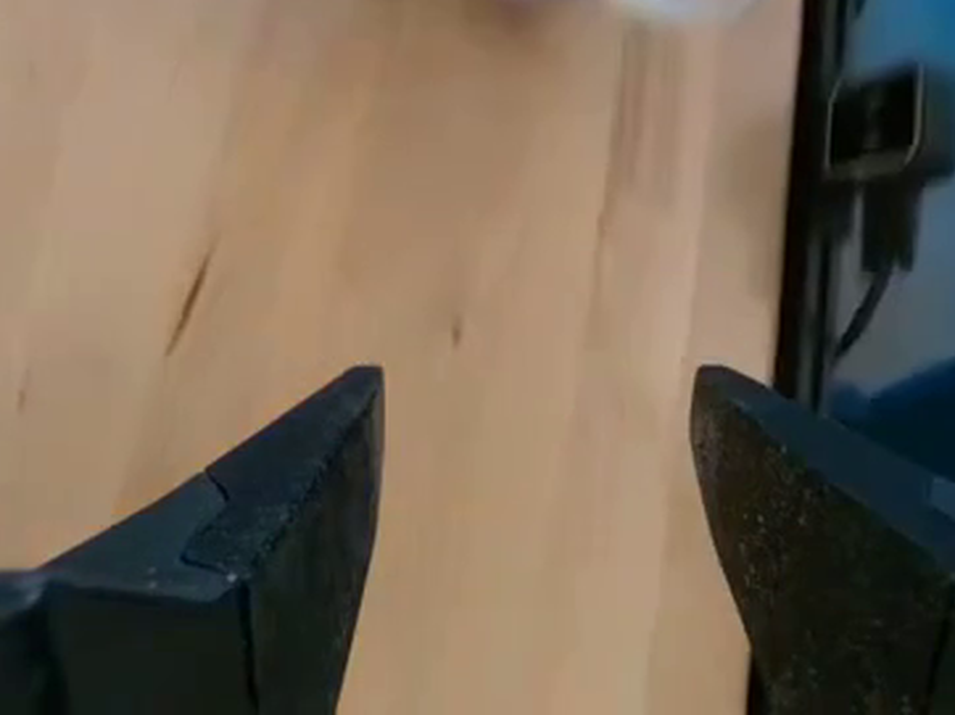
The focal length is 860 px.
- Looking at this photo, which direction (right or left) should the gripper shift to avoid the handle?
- Left
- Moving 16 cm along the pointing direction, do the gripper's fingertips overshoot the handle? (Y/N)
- N
